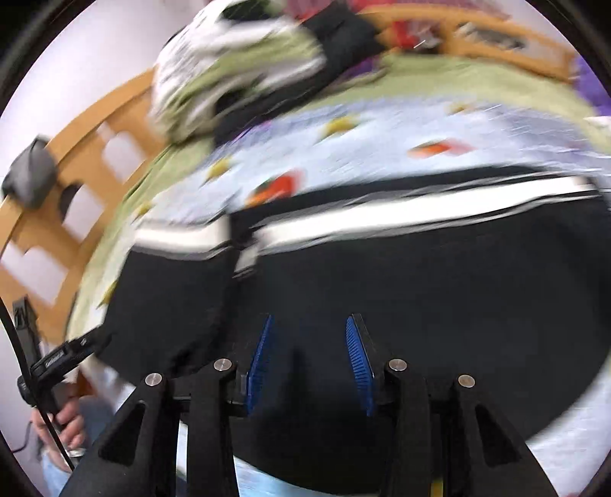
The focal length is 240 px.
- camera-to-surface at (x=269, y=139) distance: 44.6 cm
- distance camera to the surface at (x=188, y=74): 46.2 cm
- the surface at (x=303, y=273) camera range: 21.3 cm
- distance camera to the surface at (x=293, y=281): 21.1 cm
